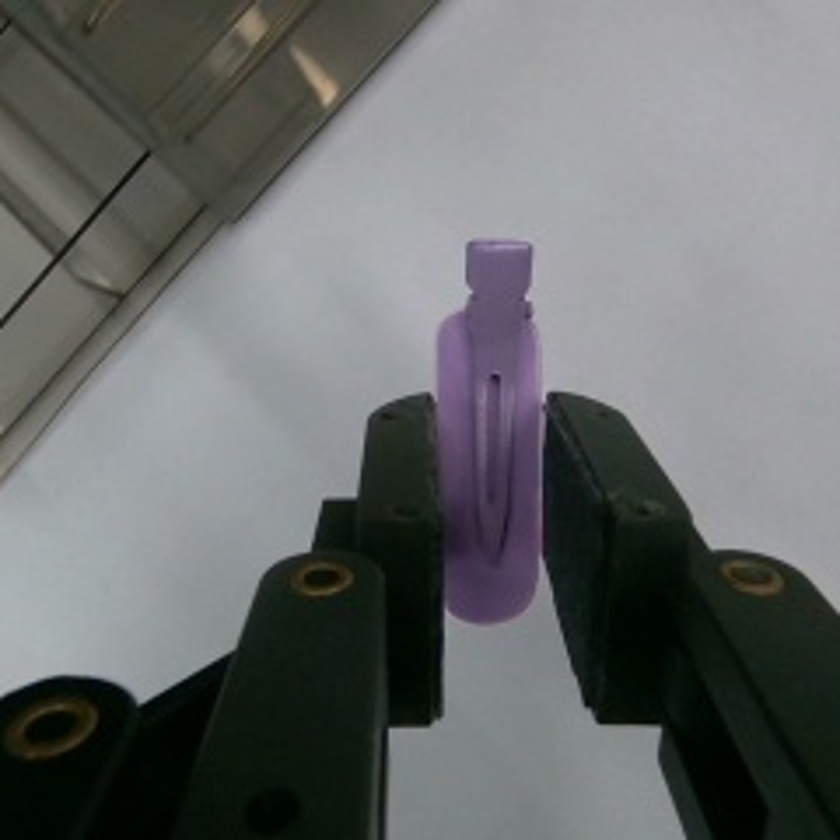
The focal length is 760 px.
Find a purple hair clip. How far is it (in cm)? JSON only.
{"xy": [488, 467], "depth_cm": 9.9}
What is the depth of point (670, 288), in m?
0.16
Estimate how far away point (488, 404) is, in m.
0.10
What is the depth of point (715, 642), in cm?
6.6
